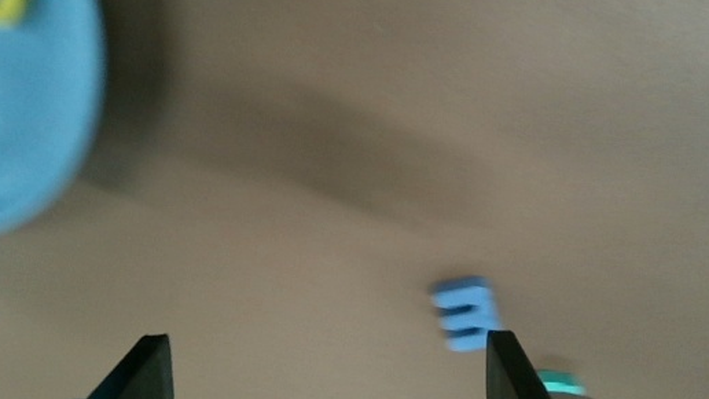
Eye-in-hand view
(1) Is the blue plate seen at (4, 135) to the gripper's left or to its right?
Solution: left
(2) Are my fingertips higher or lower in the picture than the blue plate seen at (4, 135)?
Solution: lower
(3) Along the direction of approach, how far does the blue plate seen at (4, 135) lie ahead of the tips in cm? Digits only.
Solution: 6.7
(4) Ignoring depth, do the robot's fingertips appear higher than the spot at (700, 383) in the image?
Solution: yes
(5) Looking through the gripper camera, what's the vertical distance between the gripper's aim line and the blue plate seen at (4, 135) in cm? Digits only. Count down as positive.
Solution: -5.9
